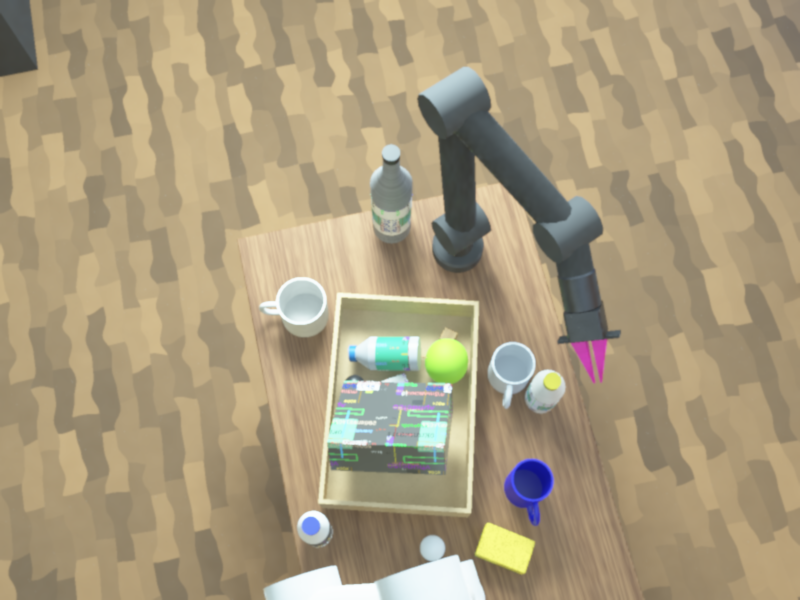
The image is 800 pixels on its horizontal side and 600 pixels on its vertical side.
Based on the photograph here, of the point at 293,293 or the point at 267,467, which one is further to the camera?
the point at 267,467

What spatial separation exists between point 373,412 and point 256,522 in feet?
2.819

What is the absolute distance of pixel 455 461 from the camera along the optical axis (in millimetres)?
1625

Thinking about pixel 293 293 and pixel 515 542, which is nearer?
pixel 515 542

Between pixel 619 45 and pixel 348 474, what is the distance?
66.18 inches

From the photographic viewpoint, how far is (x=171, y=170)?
2.533 metres

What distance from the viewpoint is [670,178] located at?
2.534 metres

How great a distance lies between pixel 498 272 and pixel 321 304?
348 millimetres

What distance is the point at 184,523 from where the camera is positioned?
2.220m

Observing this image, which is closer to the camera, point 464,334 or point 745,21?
point 464,334

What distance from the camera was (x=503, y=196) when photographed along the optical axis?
1799mm

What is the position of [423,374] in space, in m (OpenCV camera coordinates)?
(0.044, 0.139, 1.677)

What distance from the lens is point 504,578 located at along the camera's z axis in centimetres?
156.3

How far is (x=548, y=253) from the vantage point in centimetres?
143.4

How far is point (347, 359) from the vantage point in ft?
5.529

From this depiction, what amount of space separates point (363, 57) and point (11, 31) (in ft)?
3.198

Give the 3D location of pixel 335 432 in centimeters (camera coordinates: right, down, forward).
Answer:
(-10.6, 21.7, 147.2)
